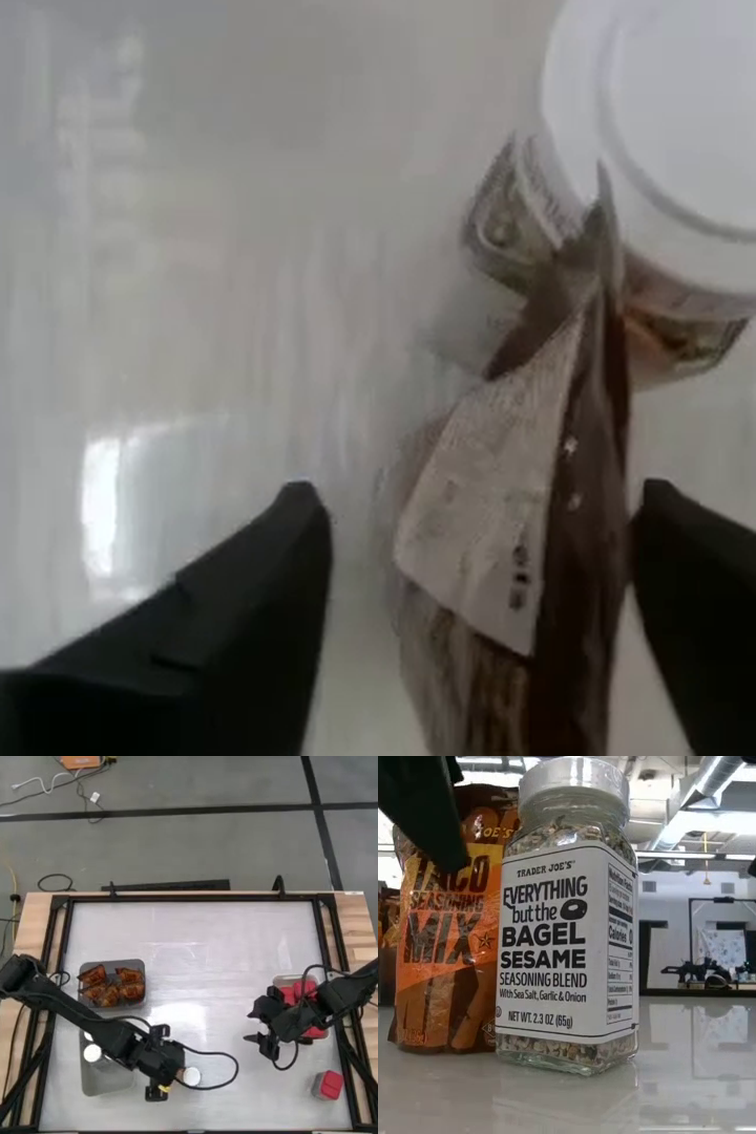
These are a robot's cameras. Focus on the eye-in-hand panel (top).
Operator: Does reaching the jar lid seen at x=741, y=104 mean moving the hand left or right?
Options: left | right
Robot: right
